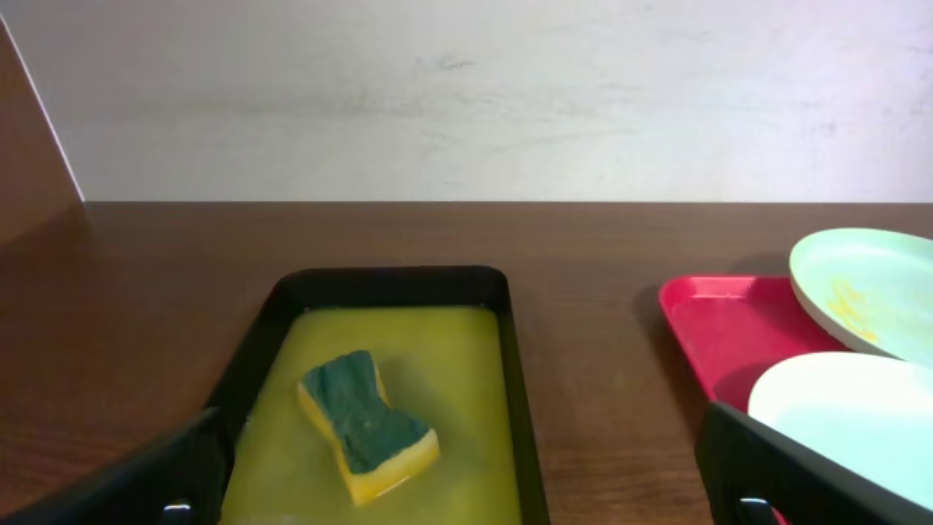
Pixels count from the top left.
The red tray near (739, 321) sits 37.9 cm from the gripper's fingertips.
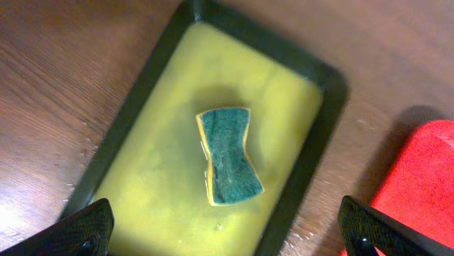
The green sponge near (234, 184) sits 12.3 cm from the gripper's fingertips.
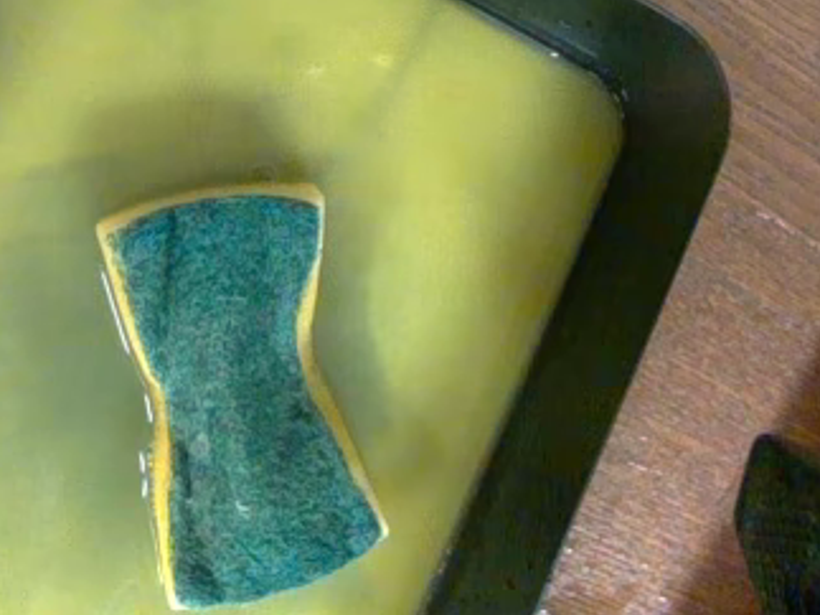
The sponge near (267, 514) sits 9.8 cm from the gripper's fingertips.
